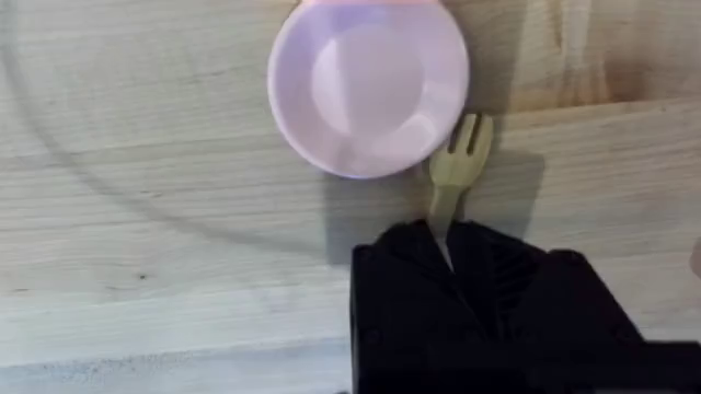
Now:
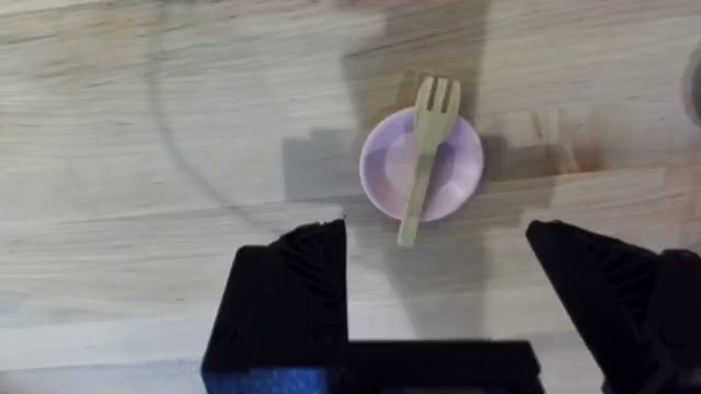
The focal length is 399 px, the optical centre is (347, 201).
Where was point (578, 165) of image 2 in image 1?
[610, 91]
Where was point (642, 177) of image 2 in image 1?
[696, 111]
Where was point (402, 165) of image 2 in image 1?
[342, 87]
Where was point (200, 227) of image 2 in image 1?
[28, 186]
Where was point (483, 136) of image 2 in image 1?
[473, 38]
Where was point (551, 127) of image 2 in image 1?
[577, 26]
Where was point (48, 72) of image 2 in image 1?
out of view
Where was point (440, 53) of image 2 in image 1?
out of view
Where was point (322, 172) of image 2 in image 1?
[214, 97]
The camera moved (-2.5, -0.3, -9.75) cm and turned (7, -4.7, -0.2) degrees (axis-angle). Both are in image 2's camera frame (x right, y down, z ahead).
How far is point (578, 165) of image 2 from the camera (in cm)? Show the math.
Match in image 1: (610, 91)
Lens distortion: small
Without the rotation = (610, 91) rotated by (-7, 4.7, 0.2) degrees = (652, 138)
Parallax in x = 652 - 578 = 74 px
Pixels from centre = 652 - 347 = 305 px
Depth = (focal length * move right - pixels from centre * move ahead) / parallax = (399 * (-2.5) - 305 * (-9.75)) / 74 = (-997.5 - (-2973.75)) / 74 = 1976.25 / 74 = 26.7 cm
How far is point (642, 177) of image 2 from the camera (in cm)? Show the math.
Match in image 1: (696, 111)
Lens distortion: small
Without the rotation = (696, 111) rotated by (-7, 4.7, 0.2) degrees = (750, 157)
Parallax in x = 750 - 642 = 108 px
Pixels from centre = 750 - 347 = 403 px
Depth = (focal length * move right - pixels from centre * move ahead) / parallax = (399 * (-2.5) - 403 * (-9.75)) / 108 = (-997.5 - (-3929.25)) / 108 = 2931.75 / 108 = 27.1 cm
